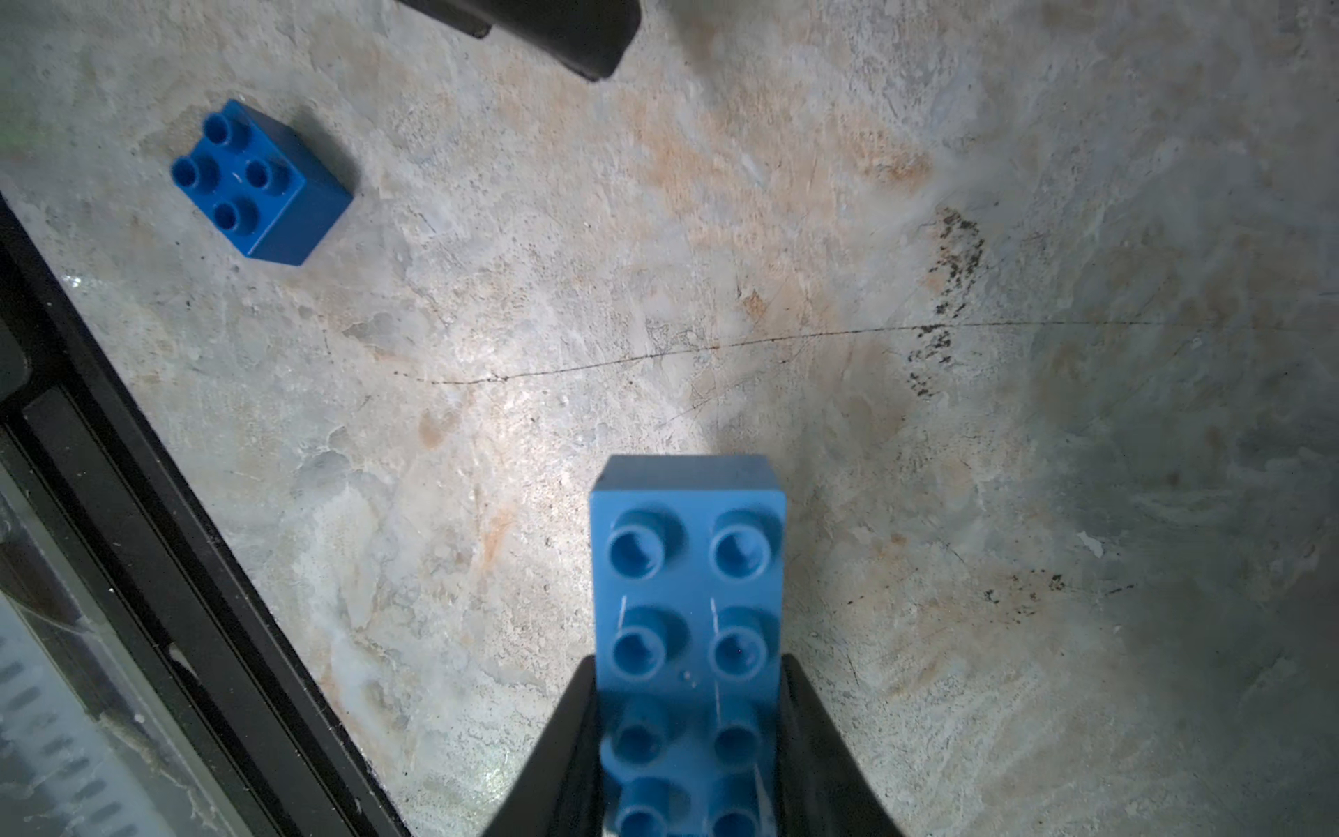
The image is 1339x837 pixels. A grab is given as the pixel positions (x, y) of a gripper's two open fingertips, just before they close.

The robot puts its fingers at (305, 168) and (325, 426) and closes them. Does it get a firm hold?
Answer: No

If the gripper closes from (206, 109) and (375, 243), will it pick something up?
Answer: Yes

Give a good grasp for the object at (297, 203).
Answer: [[232, 256], [331, 128]]

